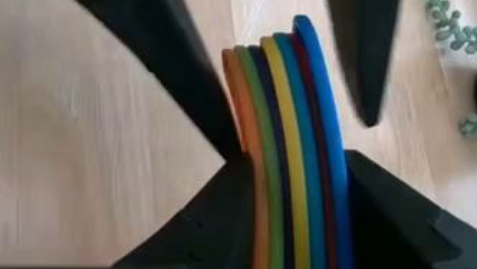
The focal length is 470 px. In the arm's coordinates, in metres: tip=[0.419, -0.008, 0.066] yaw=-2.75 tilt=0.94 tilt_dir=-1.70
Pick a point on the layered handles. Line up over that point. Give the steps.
Layered handles: at (262, 176)
Where the gripper would land: (288, 170)
Offset right in the image ≈ -0.014 m
Offset up in the image ≈ -0.005 m
Image right, in the arm's axes = (cos(yaw), sin(yaw)) = (cos(-2.75), sin(-2.75)) = (-0.924, -0.382)
Image up, in the arm's axes = (-sin(yaw), cos(yaw)) = (0.382, -0.924)
Move = offset right * image right + offset up * image up = -0.014 * (-0.924, -0.382) + (-0.005) * (0.382, -0.924) = (0.011, 0.010) m
Target = tip + move = (0.419, -0.008) + (0.011, 0.010) = (0.430, 0.002) m
Distance to move = sqrt(0.011^2 + 0.010^2) = 0.015 m
Lined up before moving (within 0.02 m)? 0.015 < 0.02, so yes
